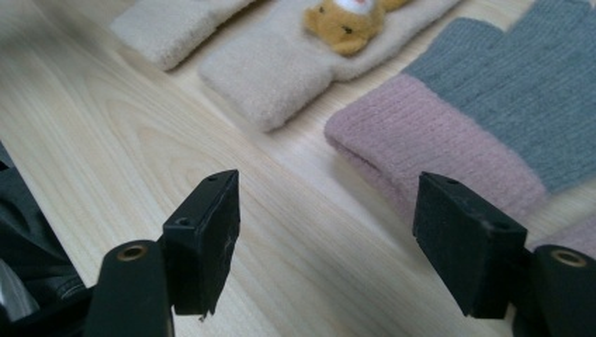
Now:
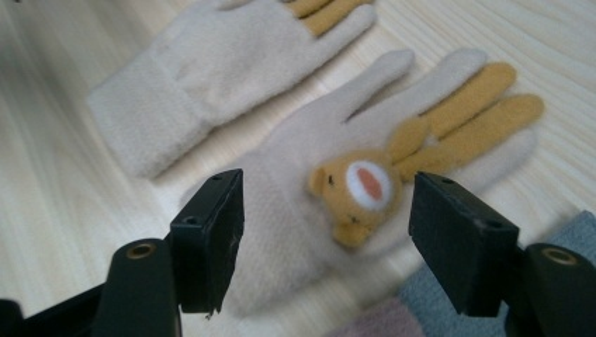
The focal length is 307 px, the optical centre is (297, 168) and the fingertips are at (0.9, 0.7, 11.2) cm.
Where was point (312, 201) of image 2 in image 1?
[311, 39]
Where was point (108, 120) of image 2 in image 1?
[130, 29]
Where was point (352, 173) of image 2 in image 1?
out of view
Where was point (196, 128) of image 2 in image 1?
[204, 17]
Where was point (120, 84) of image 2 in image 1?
[137, 9]
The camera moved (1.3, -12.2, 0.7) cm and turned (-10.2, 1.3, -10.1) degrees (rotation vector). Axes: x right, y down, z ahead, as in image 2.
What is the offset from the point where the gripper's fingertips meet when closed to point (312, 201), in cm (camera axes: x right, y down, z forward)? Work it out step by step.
In image 1: (311, 39)
Lens distortion: small
With the camera's turn undone = (311, 39) rotated by (10.2, -1.3, 10.1) degrees = (335, -26)
Disparity in y = -26 - 201 = -227 px
Pixels from centre = -26 - 168 = -194 px
Depth = (focal length × move down - pixels from centre × move ahead) / disparity = (307 × (-12.2) - (-194) × 0.7) / (-227) = (-3745.4 - (-135.8)) / (-227) = -3609.6 / (-227) = 15.9 cm
Right of the camera = (x - centre x) × depth / focal length = (312 - 297) × 15.9 / 307 = 0.8 cm
Down from the camera = (y - centre y) × depth / focal length = (201 - 168) × 15.9 / 307 = 1.7 cm
From the fingertips = (right, down, depth) - fingertips = (0.8, 1.7, 15.9) - (0.9, 0.7, 11.2) = (-0.1, 1.0, 4.7) cm
Between the fingers? no
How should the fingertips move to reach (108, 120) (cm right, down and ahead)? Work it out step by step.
In image 1: (130, 29)
Lens distortion: small
With the camera's turn undone = (130, 29) rotated by (10.2, -1.3, 10.1) degrees = (136, -79)
Disparity in y = -79 - 120 = -199 px
Pixels from centre = -79 - 168 = -247 px
Depth = (focal length × move down - pixels from centre × move ahead) / disparity = (307 × (-12.2) - (-247) × 0.7) / (-199) = (-3745.4 - (-172.9)) / (-199) = -3572.5 / (-199) = 18.0 cm
Right of the camera = (x - centre x) × depth / focal length = (108 - 297) × 18.0 / 307 = -11.1 cm
Down from the camera = (y - centre y) × depth / focal length = (120 - 168) × 18.0 / 307 = -2.8 cm
From the fingertips = (right, down, depth) - fingertips = (-11.1, -2.8, 18.0) - (0.9, 0.7, 11.2) = (-12.0, -3.5, 6.8) cm
Between the fingers? no
